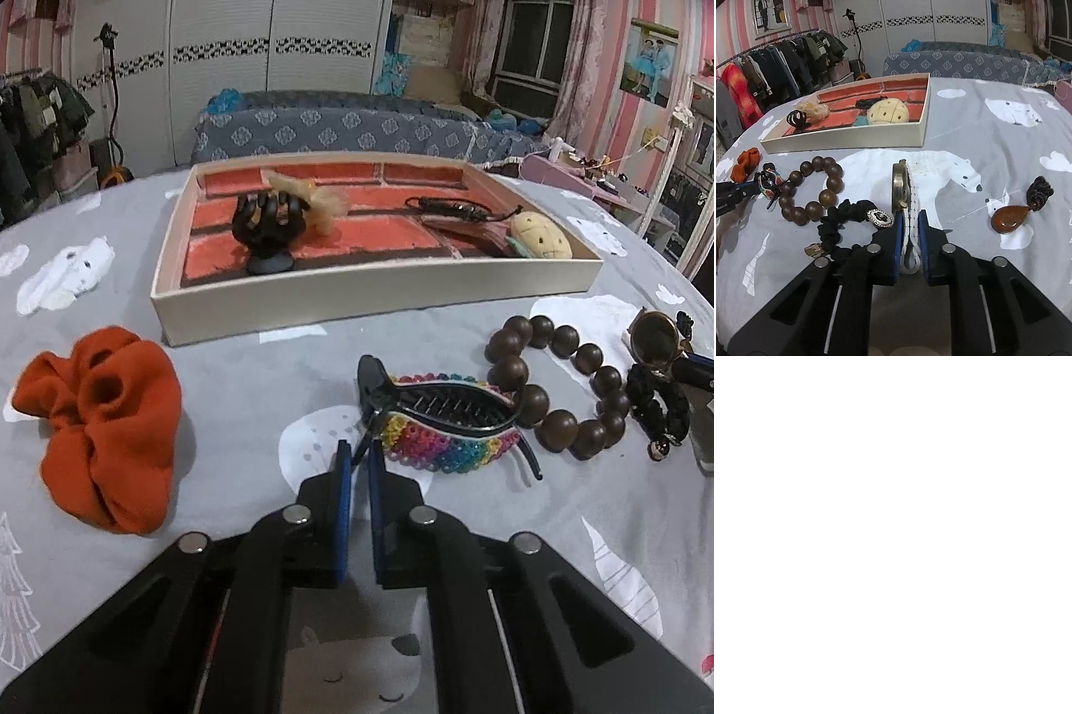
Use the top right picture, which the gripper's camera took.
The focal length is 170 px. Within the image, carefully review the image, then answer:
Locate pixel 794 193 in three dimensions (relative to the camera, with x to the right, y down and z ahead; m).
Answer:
(-0.129, 0.020, 0.191)

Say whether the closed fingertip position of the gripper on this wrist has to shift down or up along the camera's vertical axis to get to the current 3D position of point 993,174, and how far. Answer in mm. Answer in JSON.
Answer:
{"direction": "up", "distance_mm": 37}

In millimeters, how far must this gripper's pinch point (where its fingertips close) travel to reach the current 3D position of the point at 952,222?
36

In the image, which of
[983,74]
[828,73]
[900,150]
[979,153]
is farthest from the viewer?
[828,73]

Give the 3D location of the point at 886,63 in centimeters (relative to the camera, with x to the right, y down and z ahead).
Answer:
(-8.7, -98.3, 121.6)

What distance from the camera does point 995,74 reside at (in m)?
1.028

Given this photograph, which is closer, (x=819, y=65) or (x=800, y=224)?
(x=800, y=224)

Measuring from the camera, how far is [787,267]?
0.124 meters

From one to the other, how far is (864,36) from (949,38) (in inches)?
64.96

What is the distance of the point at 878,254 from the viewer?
0.072 m

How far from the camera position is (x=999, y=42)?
188.0 centimetres

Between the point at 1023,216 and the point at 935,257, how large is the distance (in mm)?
99

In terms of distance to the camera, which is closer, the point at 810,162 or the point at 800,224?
the point at 800,224

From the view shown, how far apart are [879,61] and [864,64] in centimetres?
31.2

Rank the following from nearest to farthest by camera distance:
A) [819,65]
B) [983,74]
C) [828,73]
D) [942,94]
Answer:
[942,94] → [983,74] → [819,65] → [828,73]

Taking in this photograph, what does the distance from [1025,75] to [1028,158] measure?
1.505 meters

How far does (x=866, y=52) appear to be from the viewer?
2.714 meters

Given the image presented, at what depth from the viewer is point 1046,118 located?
7.76 inches

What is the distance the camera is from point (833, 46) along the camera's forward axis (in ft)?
5.873

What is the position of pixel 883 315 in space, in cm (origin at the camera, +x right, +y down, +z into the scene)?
(-1.0, 9.6, 8.9)

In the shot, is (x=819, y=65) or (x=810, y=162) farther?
(x=819, y=65)

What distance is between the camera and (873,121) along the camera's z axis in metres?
0.208

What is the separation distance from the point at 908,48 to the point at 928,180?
8.702ft

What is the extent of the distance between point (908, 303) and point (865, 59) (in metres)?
3.771

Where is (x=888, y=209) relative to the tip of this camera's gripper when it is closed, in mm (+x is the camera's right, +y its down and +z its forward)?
(-17, -5, 22)

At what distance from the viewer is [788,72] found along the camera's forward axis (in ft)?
4.205

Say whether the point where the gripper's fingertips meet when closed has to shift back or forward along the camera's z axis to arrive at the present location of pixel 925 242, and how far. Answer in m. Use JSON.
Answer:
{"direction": "back", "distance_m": 0.050}
